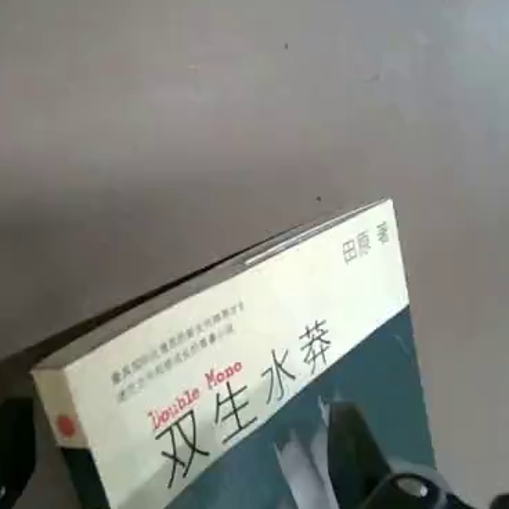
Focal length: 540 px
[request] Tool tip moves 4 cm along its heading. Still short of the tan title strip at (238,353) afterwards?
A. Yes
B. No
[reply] B. No
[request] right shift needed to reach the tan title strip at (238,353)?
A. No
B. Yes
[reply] B. Yes
